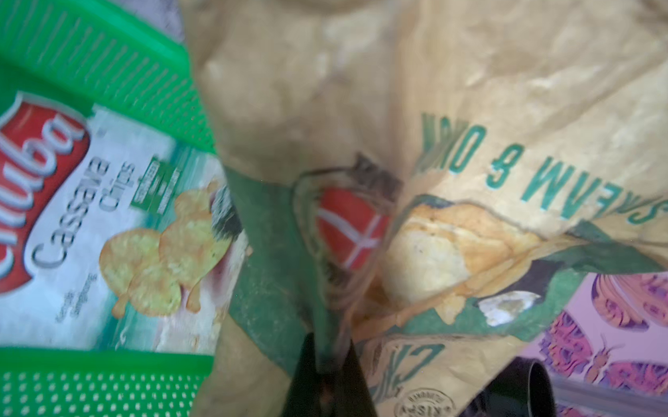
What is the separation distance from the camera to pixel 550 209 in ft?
0.343

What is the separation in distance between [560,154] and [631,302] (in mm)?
613

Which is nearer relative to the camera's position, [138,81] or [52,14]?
[52,14]

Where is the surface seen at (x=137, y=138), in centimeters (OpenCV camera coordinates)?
(-19.0, -6.3, 25.6)

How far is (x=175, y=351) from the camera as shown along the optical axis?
24.9 centimetres

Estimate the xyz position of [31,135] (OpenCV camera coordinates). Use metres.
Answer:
(-0.242, -0.055, 0.209)

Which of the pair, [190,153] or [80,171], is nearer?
[80,171]

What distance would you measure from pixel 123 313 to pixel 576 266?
1.022ft

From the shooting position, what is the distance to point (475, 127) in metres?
0.093

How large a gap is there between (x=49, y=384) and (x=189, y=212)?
0.492ft

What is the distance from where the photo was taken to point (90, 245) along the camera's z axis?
22.3 cm

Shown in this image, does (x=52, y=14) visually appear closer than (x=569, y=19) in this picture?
No

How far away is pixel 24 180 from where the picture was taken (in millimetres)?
203

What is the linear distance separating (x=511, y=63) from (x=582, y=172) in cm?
4.6

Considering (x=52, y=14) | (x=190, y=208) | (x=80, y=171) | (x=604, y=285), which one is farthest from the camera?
(x=604, y=285)

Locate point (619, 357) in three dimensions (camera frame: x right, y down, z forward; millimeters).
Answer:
(543, 263, 529)

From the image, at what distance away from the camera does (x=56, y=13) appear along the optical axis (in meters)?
0.184

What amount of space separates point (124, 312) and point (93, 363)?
37 millimetres

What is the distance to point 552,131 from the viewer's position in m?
0.094

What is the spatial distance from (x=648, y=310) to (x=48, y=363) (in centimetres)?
79.9

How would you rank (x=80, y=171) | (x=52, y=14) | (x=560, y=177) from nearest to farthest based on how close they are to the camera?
(x=560, y=177), (x=52, y=14), (x=80, y=171)

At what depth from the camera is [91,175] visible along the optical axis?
0.230 metres

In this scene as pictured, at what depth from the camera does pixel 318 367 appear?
79mm
